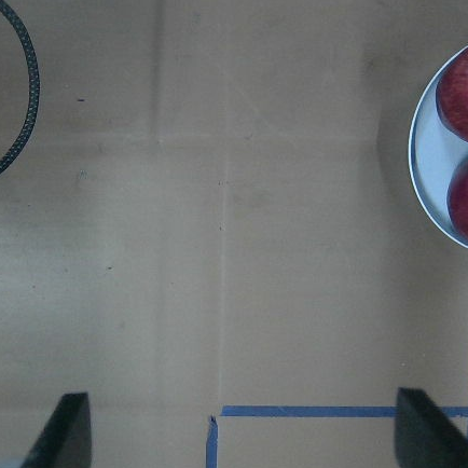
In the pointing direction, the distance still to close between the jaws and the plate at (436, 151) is 26.4 cm.
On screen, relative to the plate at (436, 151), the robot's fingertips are lower.
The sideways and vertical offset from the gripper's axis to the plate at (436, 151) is 17.8 cm right and 9.1 cm up.
